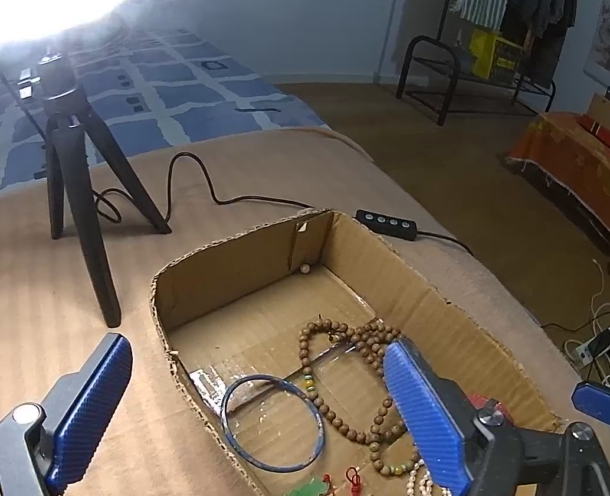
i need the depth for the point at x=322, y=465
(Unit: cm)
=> 20.0 cm.
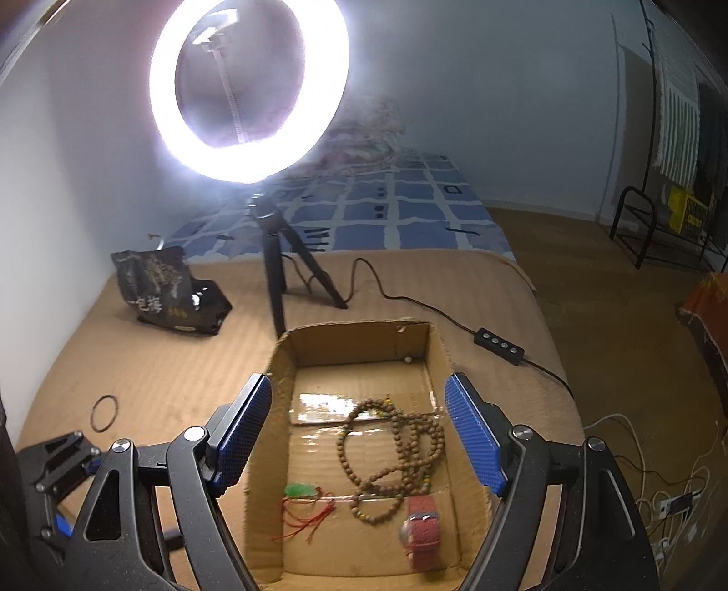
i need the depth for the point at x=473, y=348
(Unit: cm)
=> 33.2 cm.
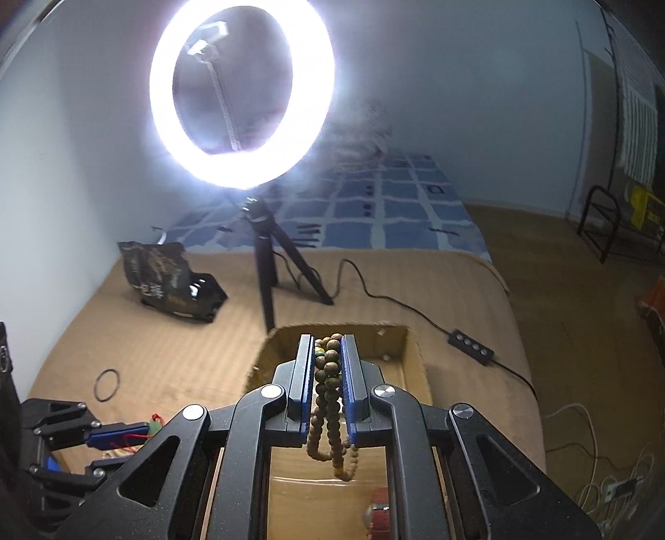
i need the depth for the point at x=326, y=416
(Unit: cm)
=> 10.9 cm.
